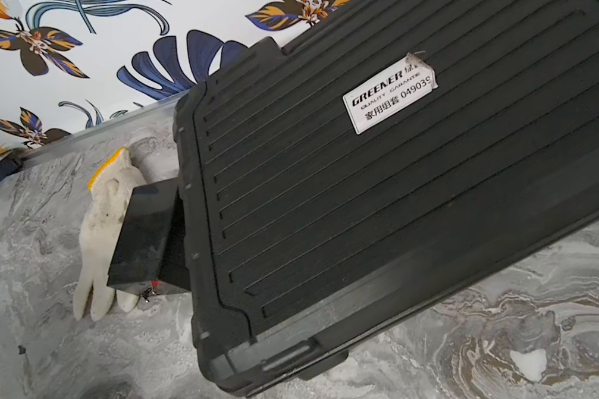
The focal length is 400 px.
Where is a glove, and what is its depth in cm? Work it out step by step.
Pixel: (115, 181)
Edge pixels: (104, 315), (118, 150)
Apparent size = √((118 − 104)² + (315 − 150)²) = 166 px
Real size ≈ 19.9 cm
Depth = focal length × real size / apparent size = 400 × 19.9 / 166 = 48.0 cm
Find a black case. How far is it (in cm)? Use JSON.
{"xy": [590, 94], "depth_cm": 22.8}
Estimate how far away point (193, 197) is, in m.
0.33
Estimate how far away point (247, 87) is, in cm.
36.0
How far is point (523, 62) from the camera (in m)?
0.26
